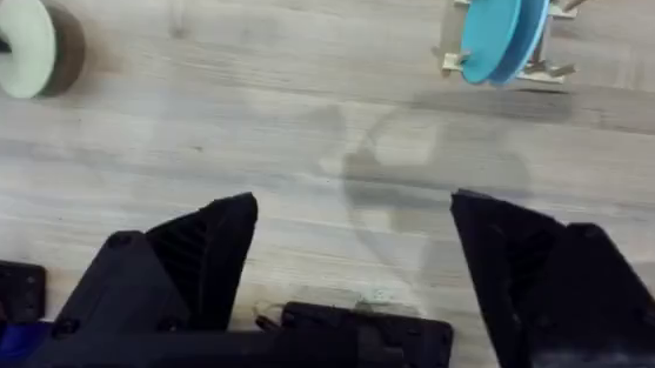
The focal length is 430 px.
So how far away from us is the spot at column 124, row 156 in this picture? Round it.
around 52 centimeters
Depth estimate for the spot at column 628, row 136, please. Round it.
around 45 centimeters
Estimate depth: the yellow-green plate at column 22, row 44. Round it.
around 50 centimeters
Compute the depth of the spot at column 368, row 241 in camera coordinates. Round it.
around 50 centimeters
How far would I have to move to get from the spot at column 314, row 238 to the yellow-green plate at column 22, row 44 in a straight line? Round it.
around 40 centimeters
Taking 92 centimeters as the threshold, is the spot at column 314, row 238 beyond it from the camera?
no
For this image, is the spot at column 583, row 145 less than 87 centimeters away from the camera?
yes
